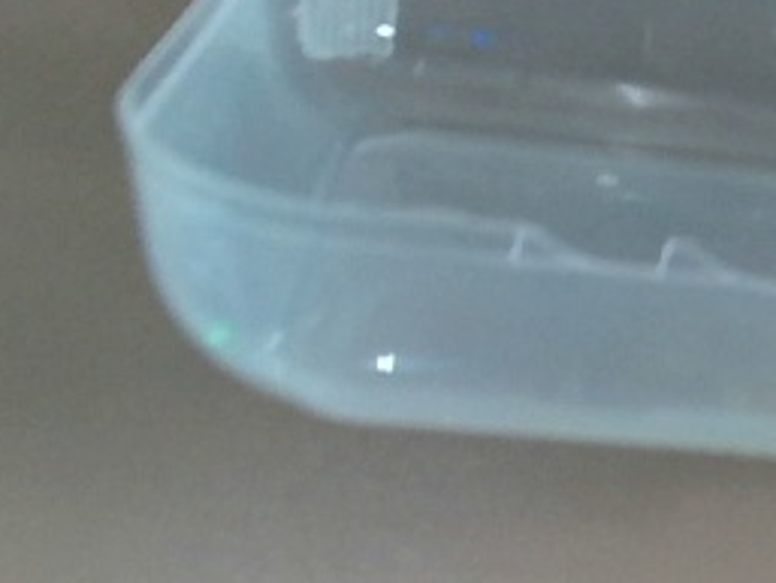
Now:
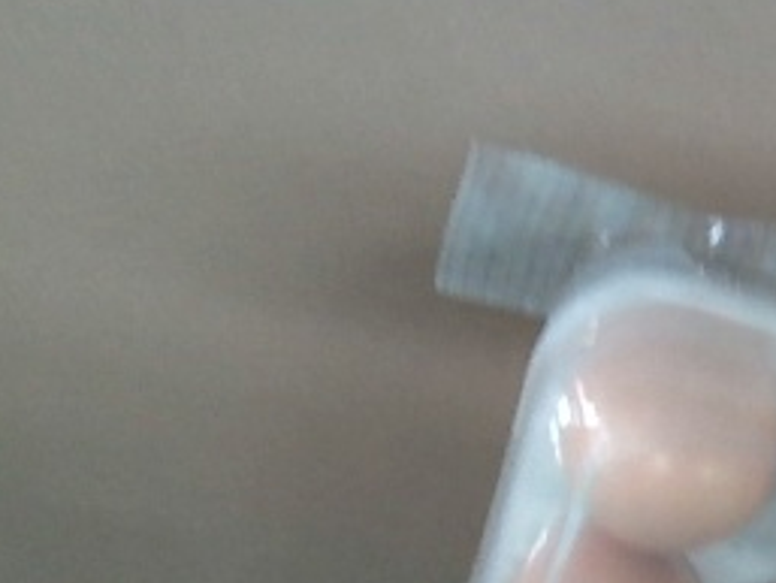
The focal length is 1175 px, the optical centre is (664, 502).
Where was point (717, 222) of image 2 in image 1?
out of view
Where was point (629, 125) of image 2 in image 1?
out of view
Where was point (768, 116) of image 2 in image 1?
out of view
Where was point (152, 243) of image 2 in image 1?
out of view
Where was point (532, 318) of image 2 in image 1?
out of view
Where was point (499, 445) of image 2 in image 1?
out of view
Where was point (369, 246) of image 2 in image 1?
out of view
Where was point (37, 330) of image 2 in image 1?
out of view
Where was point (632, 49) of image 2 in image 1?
out of view
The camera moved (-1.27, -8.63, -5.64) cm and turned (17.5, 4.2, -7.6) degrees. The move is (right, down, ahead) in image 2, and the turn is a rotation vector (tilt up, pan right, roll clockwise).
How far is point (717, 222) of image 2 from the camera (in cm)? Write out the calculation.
Same point in image 1: out of view, so can't triangulate
Estimated depth ≈ 23.6 cm
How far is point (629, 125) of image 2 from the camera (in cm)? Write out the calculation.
Same point in image 1: out of view, so can't triangulate
Estimated depth ≈ 22.7 cm
